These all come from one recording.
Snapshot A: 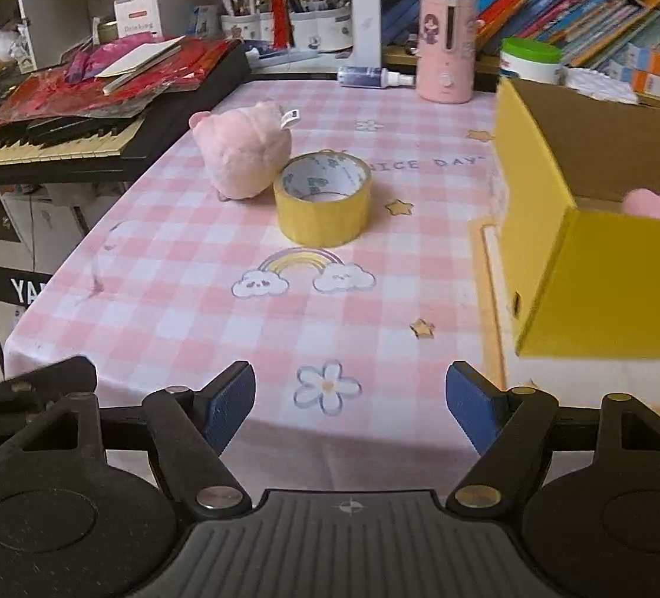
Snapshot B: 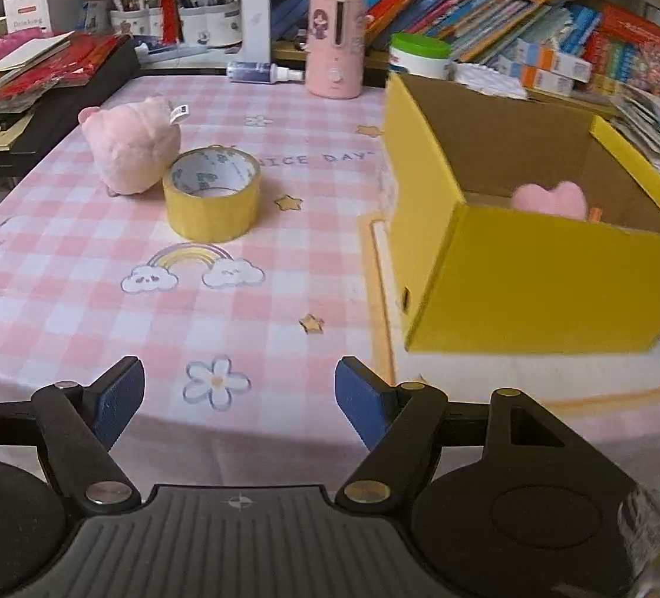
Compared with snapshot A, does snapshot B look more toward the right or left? Right
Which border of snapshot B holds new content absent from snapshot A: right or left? Right
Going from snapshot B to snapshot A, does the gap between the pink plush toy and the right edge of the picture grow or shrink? Shrink
